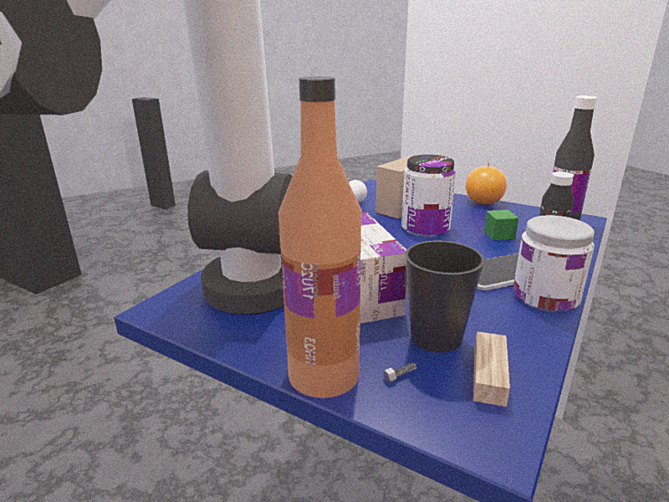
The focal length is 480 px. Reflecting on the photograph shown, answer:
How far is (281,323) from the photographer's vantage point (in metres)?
0.606

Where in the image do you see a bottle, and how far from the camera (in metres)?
(320, 254), 0.416 metres

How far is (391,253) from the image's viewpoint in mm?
579

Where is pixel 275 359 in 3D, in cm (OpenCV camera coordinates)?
(-6.6, 12.2, 54.0)

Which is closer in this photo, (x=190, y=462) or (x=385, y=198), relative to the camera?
(x=385, y=198)

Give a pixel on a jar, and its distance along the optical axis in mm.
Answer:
[554, 263], 592 mm

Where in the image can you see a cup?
(441,292)

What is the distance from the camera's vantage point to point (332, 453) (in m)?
1.273

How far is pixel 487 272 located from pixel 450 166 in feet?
0.663

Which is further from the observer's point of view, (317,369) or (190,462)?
(190,462)

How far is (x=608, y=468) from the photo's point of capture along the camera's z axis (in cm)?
122.0

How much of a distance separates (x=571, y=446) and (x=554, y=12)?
3.543ft

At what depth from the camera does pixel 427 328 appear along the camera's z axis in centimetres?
53.5

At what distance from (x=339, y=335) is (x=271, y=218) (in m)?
0.187

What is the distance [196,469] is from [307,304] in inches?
39.26

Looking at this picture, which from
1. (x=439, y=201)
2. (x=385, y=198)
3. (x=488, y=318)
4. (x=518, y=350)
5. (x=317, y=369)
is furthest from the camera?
(x=385, y=198)

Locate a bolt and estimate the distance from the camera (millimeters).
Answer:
[399,371], 506 millimeters

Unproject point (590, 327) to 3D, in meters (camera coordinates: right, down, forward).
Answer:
(0.957, 0.286, 1.790)

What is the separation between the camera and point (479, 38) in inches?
44.21

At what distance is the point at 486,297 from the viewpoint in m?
0.659

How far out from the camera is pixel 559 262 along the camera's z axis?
0.589 m
